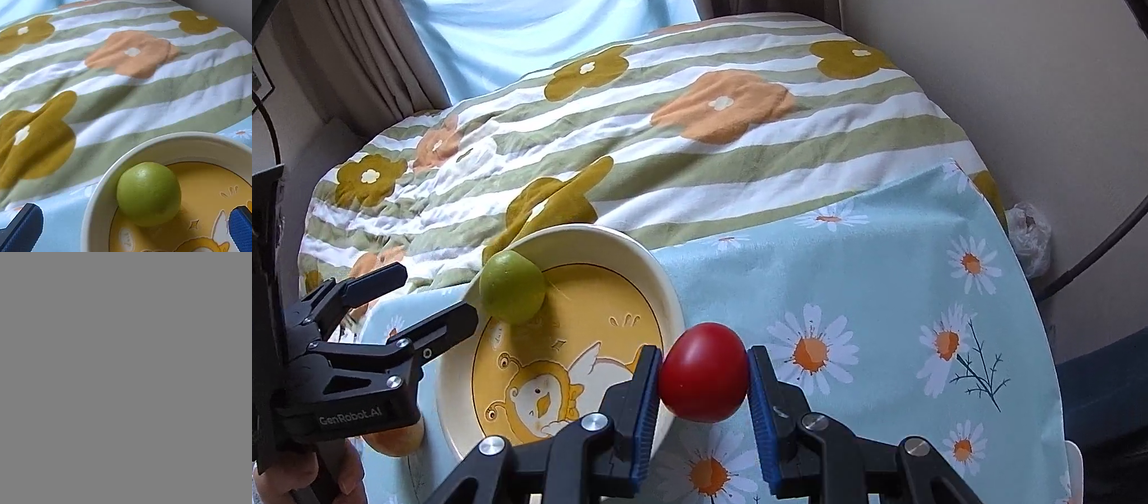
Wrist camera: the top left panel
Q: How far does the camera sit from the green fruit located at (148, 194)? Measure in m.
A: 0.157 m
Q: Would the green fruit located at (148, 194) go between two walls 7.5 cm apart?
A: yes
